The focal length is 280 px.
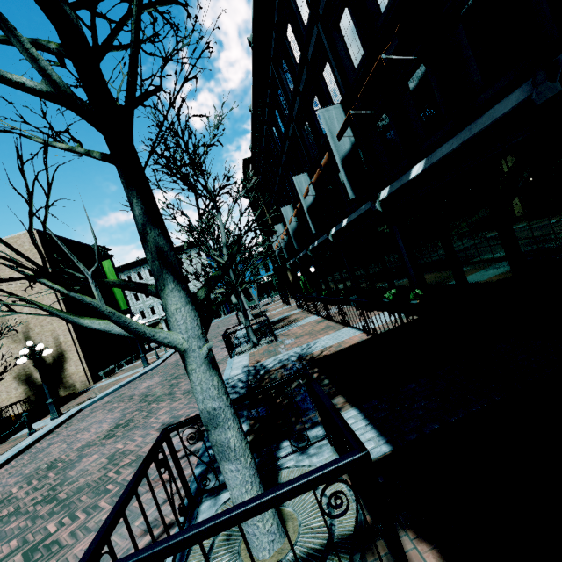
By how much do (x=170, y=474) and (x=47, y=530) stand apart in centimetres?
313

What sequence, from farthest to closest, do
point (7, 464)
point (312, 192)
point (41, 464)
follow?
point (312, 192) > point (7, 464) > point (41, 464)

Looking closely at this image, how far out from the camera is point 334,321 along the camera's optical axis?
1138 cm

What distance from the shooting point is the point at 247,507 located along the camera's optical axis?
70.1 inches

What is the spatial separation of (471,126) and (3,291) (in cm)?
676

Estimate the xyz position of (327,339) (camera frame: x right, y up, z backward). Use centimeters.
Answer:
(151, -188, -904)

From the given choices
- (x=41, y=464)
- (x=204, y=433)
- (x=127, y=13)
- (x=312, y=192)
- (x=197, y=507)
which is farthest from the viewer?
(x=312, y=192)

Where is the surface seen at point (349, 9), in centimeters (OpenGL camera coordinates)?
(178, 709, -733)

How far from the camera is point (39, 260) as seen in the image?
64.8 feet

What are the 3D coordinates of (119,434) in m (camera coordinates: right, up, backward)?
(-4.48, -4.26, -7.82)

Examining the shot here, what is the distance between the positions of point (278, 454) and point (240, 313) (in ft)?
28.2

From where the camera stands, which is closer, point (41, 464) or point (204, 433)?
point (204, 433)

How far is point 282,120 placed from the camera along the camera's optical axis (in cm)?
1507

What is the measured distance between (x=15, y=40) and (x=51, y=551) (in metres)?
6.06

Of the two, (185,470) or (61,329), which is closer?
(185,470)

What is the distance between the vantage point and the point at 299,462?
3668 mm

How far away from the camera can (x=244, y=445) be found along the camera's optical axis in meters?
2.68

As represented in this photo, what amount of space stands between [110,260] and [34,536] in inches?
1187

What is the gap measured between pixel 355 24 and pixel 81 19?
7660mm

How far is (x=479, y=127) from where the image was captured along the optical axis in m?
4.75

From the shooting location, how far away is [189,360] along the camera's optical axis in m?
2.63

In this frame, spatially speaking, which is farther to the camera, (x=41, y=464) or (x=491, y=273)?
(x=41, y=464)

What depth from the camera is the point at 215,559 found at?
2.71 meters
